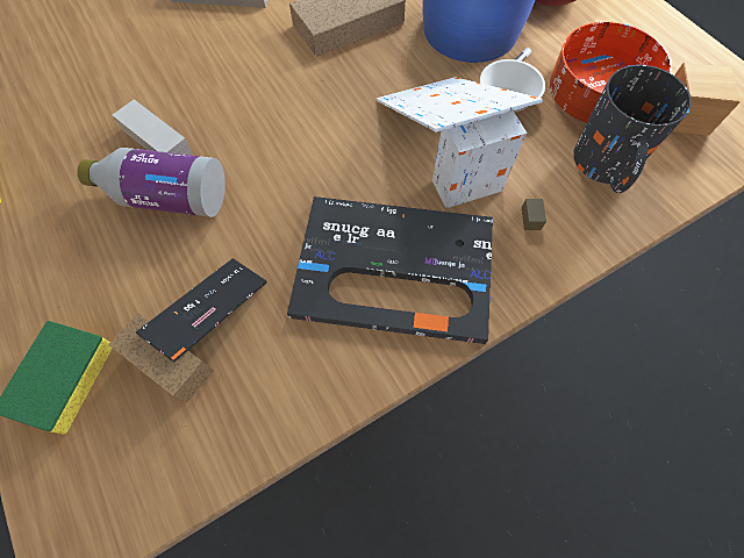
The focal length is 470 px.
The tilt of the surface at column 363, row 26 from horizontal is 90°.
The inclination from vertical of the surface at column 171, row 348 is 72°.
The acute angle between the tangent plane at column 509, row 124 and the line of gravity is 90°.
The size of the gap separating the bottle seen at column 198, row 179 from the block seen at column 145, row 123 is 0.8 cm.
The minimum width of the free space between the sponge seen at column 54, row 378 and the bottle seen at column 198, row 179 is 14.6 cm.
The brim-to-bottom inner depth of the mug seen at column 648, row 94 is 10.1 cm.
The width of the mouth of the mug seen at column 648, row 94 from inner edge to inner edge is 8.3 cm.
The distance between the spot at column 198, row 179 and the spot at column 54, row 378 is 24.0 cm.
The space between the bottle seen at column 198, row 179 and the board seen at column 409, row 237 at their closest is 11.1 cm.
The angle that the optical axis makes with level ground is 65°.
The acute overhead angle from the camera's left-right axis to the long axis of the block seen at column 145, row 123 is 40°.
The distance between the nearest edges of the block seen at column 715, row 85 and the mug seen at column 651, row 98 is 5.4 cm.
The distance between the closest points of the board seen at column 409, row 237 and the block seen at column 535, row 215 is 3.9 cm.
